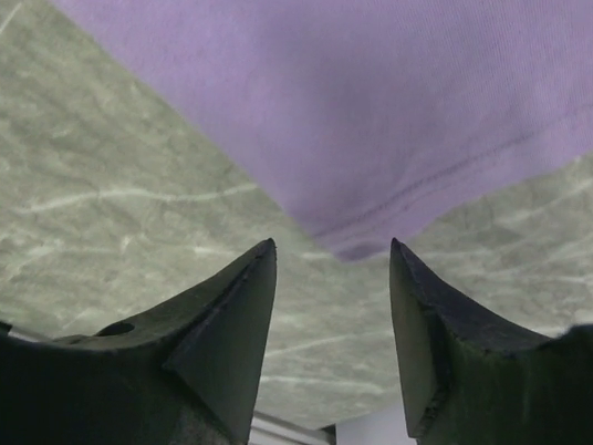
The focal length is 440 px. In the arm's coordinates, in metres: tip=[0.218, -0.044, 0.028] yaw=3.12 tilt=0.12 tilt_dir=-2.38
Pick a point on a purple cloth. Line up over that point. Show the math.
Purple cloth: at (389, 78)
Where the gripper would land: (327, 206)
Offset right in the picture ≈ 0.021 m
Offset up in the picture ≈ 0.053 m
Picture right, in the arm's axes = (cos(yaw), sin(yaw)) = (cos(3.12), sin(3.12)) = (-1.000, 0.022)
Picture up, in the arm's axes = (-sin(yaw), cos(yaw)) = (-0.022, -1.000)
Move = offset right × picture right + offset up × picture up = 0.021 × (-1.000, 0.022) + 0.053 × (-0.022, -1.000) = (-0.022, -0.053) m
Target = tip + move = (0.218, -0.044) + (-0.022, -0.053) = (0.196, -0.097) m
Length of the move = √((-0.022)² + (-0.053)²) = 0.057 m
Lined up before moving (within 0.02 m)? 0.057 ≥ 0.02, so no
